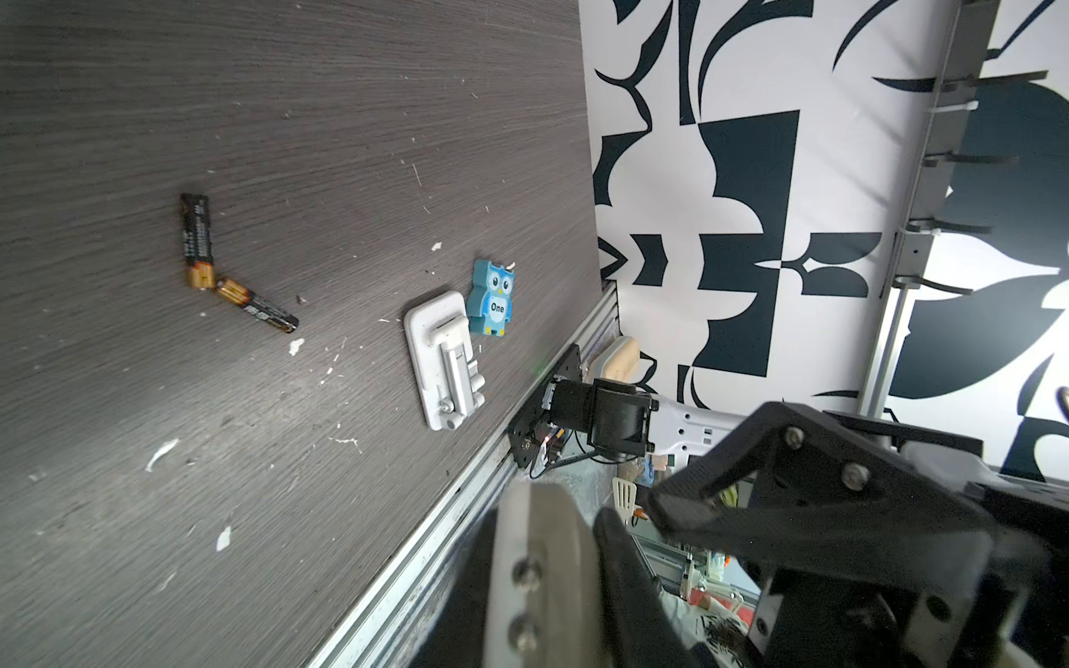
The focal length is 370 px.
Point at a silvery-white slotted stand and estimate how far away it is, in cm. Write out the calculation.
Pixel: (451, 381)
Edges: (431, 300), (461, 423)
Span in pixels = sqrt((461 - 431)^2 + (423 - 300)^2) = 127 px
Actual span: about 10.9 cm
Depth = focal length * actual span / span in pixels = 370 * 10.9 / 127 = 31.8 cm
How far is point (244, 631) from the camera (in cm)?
22.4
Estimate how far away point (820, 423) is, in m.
0.130
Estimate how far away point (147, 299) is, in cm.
17.6
